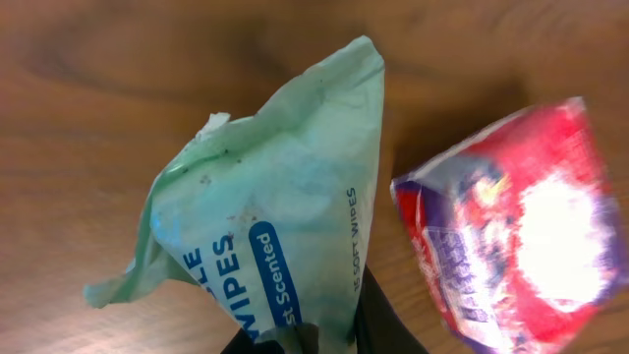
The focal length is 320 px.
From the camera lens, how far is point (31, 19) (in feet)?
0.492

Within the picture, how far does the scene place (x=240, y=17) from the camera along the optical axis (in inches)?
7.15

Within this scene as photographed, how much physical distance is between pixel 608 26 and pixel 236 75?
344mm

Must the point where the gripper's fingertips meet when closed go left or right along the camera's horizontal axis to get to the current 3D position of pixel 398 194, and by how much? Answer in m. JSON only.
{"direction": "right", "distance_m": 0.056}

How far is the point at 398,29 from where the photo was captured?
0.710ft

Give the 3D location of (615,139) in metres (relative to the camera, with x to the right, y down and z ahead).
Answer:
(0.284, -0.034, 0.295)

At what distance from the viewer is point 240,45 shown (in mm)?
182

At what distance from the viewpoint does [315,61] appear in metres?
0.196

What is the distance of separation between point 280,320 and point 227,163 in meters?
0.034

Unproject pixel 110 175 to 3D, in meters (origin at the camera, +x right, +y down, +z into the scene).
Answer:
(-0.102, 0.000, 0.161)

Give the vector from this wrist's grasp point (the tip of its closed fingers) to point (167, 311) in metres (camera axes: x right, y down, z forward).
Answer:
(-0.077, 0.038, 0.074)

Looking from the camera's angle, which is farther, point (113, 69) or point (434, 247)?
point (434, 247)

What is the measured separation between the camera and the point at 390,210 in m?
0.215

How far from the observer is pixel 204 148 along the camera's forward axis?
0.225 ft

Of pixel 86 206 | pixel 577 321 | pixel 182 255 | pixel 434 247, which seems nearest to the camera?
pixel 182 255

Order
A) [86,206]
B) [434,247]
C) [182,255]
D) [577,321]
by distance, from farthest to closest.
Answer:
[577,321] > [434,247] > [86,206] > [182,255]

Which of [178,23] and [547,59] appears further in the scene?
[547,59]

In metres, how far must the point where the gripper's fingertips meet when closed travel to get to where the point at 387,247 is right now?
0.130

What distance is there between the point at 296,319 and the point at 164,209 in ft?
0.113

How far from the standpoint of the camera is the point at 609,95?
29.2cm

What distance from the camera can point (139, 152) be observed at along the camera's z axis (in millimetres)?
165

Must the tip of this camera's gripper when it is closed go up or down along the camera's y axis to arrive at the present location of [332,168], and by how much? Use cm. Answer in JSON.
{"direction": "up", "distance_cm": 3.6}

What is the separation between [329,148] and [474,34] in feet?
0.747

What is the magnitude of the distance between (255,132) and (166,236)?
0.028 meters

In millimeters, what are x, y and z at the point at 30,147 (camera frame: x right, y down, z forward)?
(-133, -13, 150)

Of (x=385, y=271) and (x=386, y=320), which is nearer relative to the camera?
(x=386, y=320)
